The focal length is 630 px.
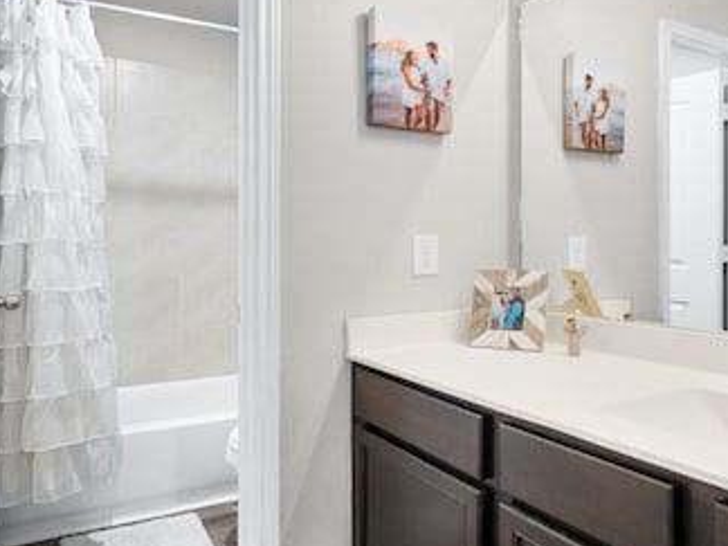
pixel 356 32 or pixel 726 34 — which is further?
pixel 356 32

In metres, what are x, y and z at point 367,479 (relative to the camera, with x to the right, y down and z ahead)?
(0.01, 0.59, 1.86)

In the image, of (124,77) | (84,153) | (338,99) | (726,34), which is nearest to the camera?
(726,34)

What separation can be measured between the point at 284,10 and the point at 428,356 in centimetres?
107

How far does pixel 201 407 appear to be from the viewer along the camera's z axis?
3.37m

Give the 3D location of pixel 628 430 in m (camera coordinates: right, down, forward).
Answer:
(0.47, 0.28, 1.12)

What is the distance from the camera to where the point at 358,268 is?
190 centimetres

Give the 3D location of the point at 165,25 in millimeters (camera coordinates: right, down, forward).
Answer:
(-1033, -1298, 3243)

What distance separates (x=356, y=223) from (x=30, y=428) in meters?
1.44

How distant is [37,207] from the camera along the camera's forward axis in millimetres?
2327

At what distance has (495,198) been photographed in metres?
2.14

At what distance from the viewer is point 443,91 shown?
1.97 m

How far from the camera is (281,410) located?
1.82m

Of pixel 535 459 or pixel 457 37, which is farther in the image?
pixel 457 37

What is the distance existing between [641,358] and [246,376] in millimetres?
1113

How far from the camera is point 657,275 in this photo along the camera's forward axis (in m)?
1.78

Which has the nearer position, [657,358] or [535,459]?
[535,459]

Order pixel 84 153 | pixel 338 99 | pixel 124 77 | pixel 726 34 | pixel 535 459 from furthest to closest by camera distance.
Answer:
1. pixel 124 77
2. pixel 84 153
3. pixel 338 99
4. pixel 726 34
5. pixel 535 459

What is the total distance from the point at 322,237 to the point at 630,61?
104cm

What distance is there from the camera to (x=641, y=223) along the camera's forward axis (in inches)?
71.2

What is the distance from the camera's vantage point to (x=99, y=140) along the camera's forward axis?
101 inches

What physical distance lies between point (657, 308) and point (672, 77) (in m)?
0.65

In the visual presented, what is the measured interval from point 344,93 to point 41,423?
163 centimetres
